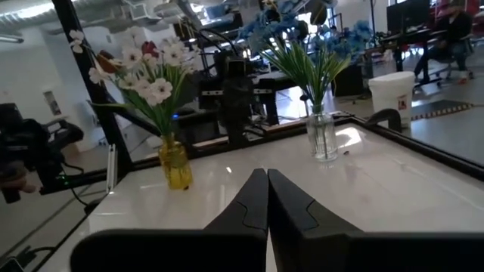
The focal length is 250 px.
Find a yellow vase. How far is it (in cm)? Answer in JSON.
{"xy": [174, 163], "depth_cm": 57.3}
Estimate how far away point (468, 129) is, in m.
2.441
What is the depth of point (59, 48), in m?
4.779
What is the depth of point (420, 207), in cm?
35.0
